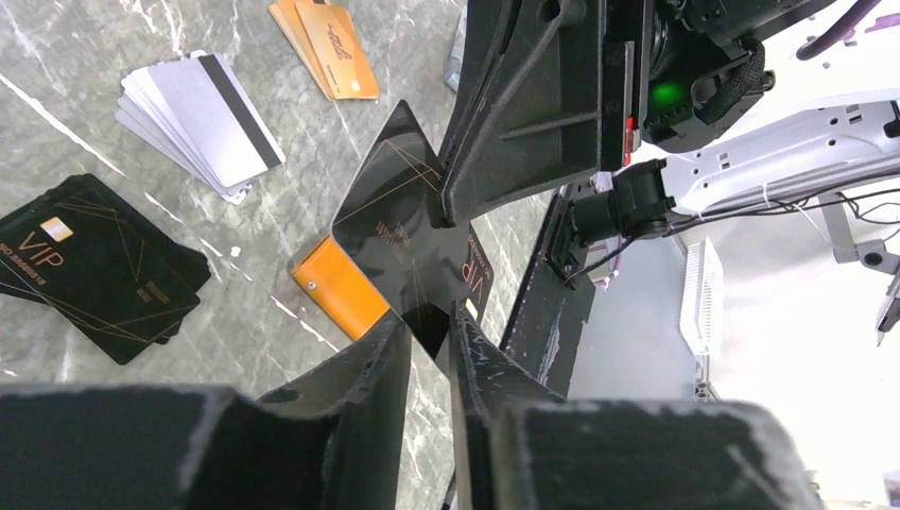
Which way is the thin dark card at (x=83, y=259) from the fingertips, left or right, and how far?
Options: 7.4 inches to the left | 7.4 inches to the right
7.4 inches to the left
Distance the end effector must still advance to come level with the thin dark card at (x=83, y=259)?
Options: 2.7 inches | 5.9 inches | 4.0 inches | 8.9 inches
2.7 inches
